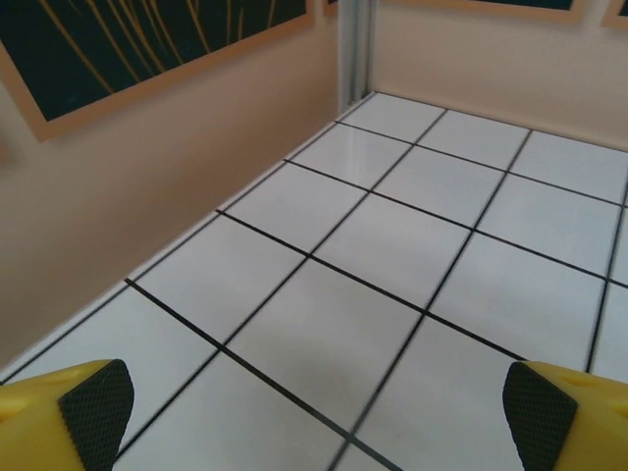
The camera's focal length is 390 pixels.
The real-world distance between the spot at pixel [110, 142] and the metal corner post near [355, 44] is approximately 0.347m.
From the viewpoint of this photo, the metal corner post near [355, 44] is 0.508m away.
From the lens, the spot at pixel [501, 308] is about 0.270m away.
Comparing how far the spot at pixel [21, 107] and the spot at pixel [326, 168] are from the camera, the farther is the spot at pixel [326, 168].
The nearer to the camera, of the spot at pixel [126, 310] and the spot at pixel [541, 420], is the spot at pixel [541, 420].
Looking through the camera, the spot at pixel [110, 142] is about 0.303m away.
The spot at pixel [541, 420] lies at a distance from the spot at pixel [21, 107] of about 0.316m.
